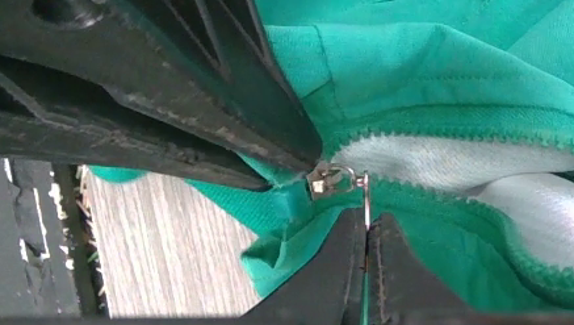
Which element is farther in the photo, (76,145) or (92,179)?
(92,179)

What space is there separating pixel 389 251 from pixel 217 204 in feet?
0.455

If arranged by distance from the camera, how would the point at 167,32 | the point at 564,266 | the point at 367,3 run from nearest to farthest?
1. the point at 167,32
2. the point at 564,266
3. the point at 367,3

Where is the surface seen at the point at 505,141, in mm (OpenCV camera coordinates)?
(57, -5, 141)

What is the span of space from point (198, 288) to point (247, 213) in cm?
4.0

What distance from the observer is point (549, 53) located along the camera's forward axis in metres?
0.167

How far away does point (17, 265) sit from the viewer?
0.253 metres

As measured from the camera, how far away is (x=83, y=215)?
251mm

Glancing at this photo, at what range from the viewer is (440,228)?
14.8cm

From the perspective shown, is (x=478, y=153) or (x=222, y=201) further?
(x=222, y=201)

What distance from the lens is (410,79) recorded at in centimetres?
14.9

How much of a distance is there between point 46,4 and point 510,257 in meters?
0.111

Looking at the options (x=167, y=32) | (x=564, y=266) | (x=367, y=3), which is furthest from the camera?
(x=367, y=3)

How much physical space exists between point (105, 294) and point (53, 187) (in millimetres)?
49

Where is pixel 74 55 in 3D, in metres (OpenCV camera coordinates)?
(-0.032, -0.017, 0.094)

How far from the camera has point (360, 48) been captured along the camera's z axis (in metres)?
0.148

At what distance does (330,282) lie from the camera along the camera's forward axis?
95 mm

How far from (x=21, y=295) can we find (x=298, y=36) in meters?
0.174

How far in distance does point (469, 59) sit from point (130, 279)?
17.2 centimetres

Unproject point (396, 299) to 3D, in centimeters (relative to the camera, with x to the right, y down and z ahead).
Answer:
(1.7, 2.1, 8.5)

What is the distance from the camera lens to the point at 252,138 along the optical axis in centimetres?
12.6

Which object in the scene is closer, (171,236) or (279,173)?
(279,173)

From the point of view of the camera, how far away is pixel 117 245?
0.249 meters
